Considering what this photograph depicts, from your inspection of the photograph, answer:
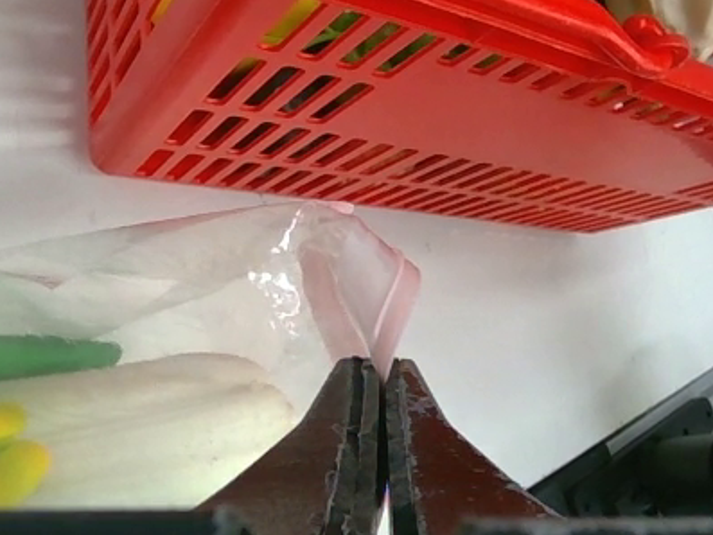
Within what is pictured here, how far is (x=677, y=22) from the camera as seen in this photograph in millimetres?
464

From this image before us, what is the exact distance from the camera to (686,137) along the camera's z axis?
1.203ft

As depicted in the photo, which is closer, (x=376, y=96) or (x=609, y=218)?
(x=376, y=96)

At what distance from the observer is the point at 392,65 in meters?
0.277

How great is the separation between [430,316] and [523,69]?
0.235 meters

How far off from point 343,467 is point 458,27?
158mm

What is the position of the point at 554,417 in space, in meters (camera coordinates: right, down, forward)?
(0.140, 0.106, 0.537)

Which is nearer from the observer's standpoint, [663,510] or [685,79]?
[685,79]

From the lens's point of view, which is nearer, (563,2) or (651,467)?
(563,2)

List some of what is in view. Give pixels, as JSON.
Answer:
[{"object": "clear dotted plastic bag", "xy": [158, 263]}]

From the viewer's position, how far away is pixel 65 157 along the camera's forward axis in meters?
0.380

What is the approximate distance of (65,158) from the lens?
0.380 metres

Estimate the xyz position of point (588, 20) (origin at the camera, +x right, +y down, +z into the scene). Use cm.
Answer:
(6.9, -7.3, 22.7)

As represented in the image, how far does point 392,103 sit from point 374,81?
0.079 feet

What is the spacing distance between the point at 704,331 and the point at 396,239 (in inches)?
13.91

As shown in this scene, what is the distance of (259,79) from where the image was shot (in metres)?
0.274

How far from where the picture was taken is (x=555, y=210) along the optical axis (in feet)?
1.651

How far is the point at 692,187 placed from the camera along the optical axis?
0.460m
